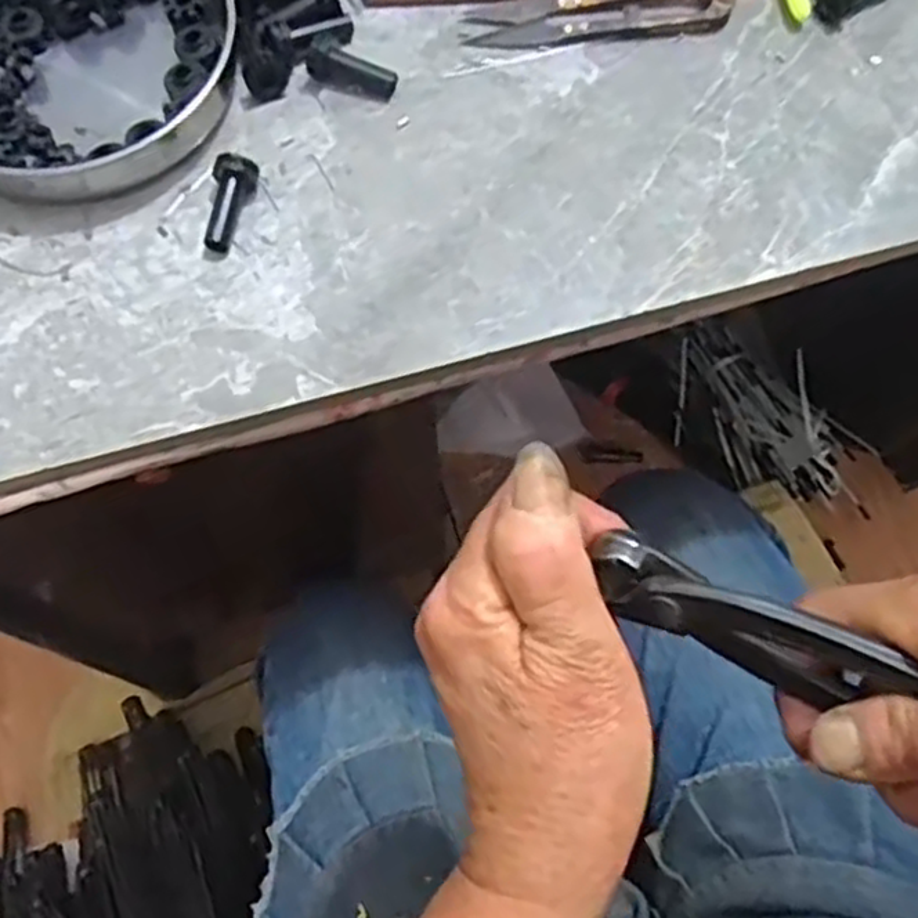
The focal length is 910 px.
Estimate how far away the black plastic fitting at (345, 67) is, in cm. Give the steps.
Endpoints: (306, 53), (392, 95)
Physical span: about 4.1 cm
Span in pixels = sqrt((392 - 306)^2 + (95 - 53)^2) = 96 px
Distance from the camera = focal length * physical span / span in pixels = 910 * 4.1 / 96 = 38.9 cm
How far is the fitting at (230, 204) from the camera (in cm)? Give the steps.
Endpoints: (238, 154), (219, 255)
Physical span: about 4.2 cm
Span in pixels = sqrt((238 - 219)^2 + (255 - 154)^2) = 103 px
Distance from the camera = focal length * physical span / span in pixels = 910 * 4.2 / 103 = 37.1 cm
